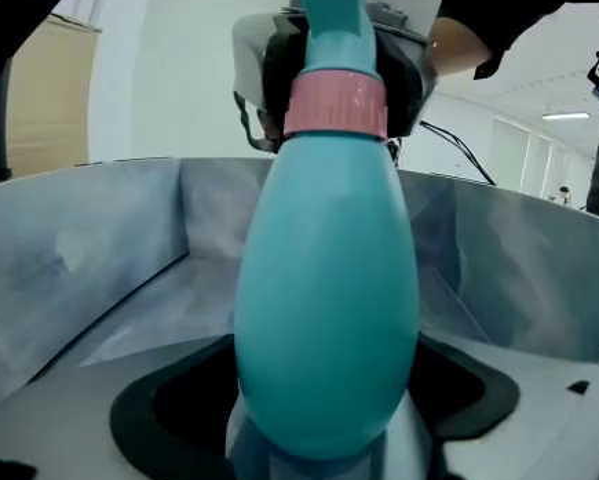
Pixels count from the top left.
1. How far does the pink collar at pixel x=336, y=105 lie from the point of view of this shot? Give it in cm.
7 centimeters
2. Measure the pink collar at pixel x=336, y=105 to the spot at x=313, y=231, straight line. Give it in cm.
5 centimeters
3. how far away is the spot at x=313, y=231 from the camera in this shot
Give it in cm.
7 centimeters
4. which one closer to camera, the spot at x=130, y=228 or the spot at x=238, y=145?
the spot at x=130, y=228
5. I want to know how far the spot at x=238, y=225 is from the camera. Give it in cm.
27 centimeters
